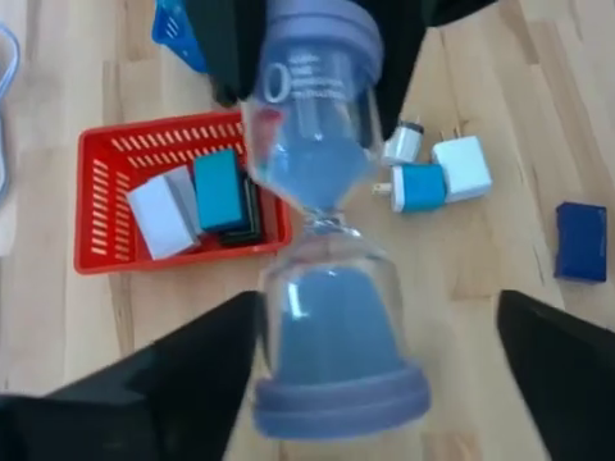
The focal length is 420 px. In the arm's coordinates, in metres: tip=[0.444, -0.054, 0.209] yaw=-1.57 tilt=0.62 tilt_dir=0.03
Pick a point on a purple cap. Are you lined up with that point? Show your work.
Purple cap: at (329, 19)
Spot straight below the gripper: (381, 306)
Error right in the image ≈ -0.012 m
Error up in the image ≈ 0.057 m
Image right, in the arm's axes = (cos(yaw), sin(yaw)) = (cos(-1.57), sin(-1.57)) = (0.001, -1.000)
Image up, in the arm's axes = (-sin(yaw), cos(yaw)) = (1.000, 0.001)
Move = error right · image right + error up · image up = -0.012 · (0.001, -1.000) + 0.057 · (1.000, 0.001) = (0.057, 0.012) m
New position = tip + move = (0.444, -0.054) + (0.057, 0.012) = (0.501, -0.042) m
Length of the move = √(0.057² + 0.012²) = 0.058 m
Lined up (within 0.02 m)? 0.058 ≥ 0.02, so no
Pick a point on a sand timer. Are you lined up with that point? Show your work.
Sand timer: at (344, 386)
Spot straight below the gripper: (381, 306)
Error right in the image ≈ -0.009 m
Error up in the image ≈ -0.018 m
Image right, in the arm's axes = (cos(yaw), sin(yaw)) = (cos(-1.57), sin(-1.57)) = (0.001, -1.000)
Image up, in the arm's axes = (-sin(yaw), cos(yaw)) = (1.000, 0.001)
Move = error right · image right + error up · image up = -0.009 · (0.001, -1.000) + (-0.018) · (1.000, 0.001) = (-0.018, 0.009) m
New position = tip + move = (0.444, -0.054) + (-0.018, 0.009) = (0.426, -0.045) m
Length of the move = √((-0.018)² + 0.009²) = 0.02012 m
Lined up (within 0.02 m)? 0.02012 ≥ 0.02, so no
